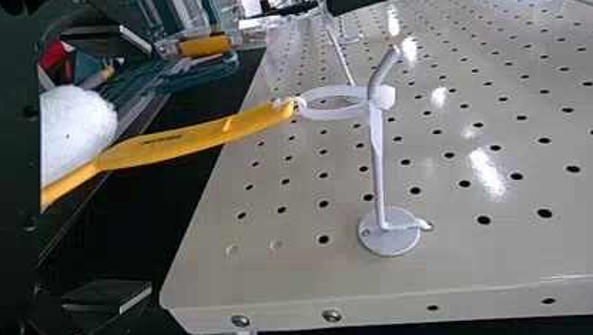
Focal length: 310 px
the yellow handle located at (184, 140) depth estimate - 13.7cm.
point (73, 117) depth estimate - 16.5cm.
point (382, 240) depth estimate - 16.6cm.
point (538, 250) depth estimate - 14.3cm.
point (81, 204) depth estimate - 44.0cm.
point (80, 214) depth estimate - 42.9cm.
